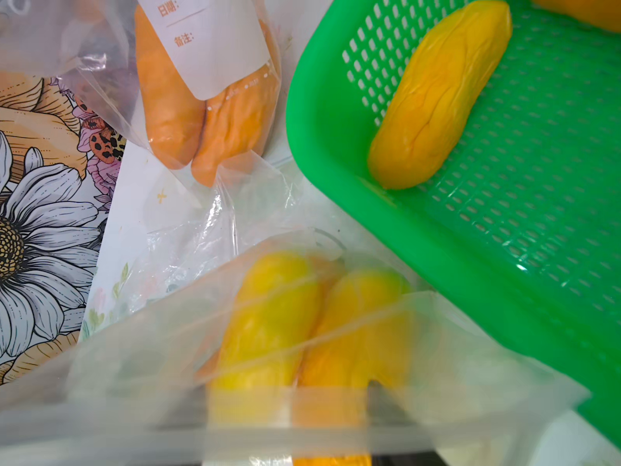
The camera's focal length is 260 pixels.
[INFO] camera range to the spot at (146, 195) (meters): 0.395
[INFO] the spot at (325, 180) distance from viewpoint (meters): 0.150
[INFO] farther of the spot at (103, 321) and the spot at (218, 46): spot at (103, 321)
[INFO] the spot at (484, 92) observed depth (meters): 0.209
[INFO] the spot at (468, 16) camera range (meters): 0.179
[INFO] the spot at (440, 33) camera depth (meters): 0.184
